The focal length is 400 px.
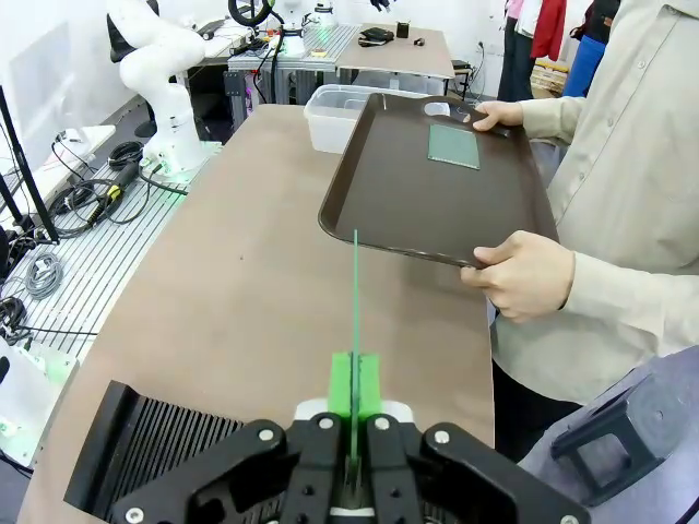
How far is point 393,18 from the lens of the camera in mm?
2767

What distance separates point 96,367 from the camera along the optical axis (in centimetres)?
48.7

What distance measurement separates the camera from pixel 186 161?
1.029 m

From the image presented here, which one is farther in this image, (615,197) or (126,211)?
(126,211)

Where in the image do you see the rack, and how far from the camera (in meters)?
(165,436), 0.411 meters

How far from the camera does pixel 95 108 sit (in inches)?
105.36

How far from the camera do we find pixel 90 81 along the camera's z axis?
2.475 metres

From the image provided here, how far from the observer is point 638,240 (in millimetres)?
377

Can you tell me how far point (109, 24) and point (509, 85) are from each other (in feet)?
10.142

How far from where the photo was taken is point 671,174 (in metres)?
0.308

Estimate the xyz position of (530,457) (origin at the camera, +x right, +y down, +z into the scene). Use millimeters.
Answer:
(678, 687, 1246)

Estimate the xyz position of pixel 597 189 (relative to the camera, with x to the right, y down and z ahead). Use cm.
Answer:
(32.3, -11.1, 42.8)

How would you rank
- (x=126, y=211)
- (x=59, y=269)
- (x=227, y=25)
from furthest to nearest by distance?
(x=227, y=25) → (x=126, y=211) → (x=59, y=269)

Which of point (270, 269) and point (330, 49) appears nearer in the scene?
point (270, 269)

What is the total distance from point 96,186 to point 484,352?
3.719 feet

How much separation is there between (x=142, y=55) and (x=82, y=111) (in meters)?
2.620

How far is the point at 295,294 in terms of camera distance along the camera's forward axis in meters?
0.598

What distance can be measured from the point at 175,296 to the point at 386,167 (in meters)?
0.384
